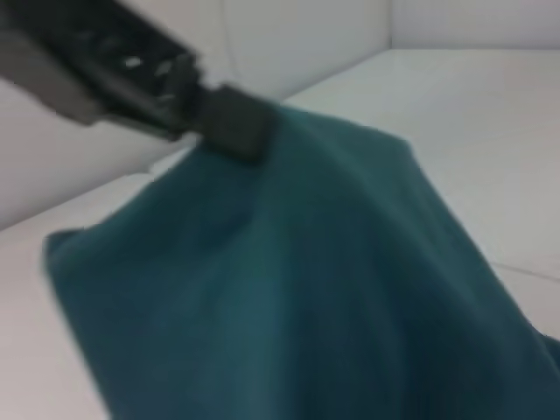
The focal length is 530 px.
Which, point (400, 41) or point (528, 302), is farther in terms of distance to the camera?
point (400, 41)

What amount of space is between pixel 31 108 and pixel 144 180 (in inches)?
5.60

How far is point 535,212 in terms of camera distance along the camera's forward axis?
0.435m

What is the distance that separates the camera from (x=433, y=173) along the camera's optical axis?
0.531 metres

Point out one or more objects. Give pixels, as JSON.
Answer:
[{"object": "cloth", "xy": [306, 280]}]

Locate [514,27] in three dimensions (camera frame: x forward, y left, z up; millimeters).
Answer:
(868, -372, 298)

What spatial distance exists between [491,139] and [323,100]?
30.9cm

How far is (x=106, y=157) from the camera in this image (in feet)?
2.176

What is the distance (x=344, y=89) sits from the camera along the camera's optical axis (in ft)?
2.814

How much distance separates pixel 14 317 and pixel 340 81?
0.651 m

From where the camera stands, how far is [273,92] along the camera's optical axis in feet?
2.790

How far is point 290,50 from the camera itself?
0.856m

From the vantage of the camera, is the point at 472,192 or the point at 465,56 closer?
the point at 472,192

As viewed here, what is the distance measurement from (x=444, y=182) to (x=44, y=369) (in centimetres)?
37.2

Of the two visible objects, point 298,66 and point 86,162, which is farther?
point 298,66

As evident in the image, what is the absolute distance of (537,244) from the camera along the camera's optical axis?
1.294 ft

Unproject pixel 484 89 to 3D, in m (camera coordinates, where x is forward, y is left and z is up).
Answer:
(0.741, -0.276, 0.169)

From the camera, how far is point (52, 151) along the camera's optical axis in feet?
2.011
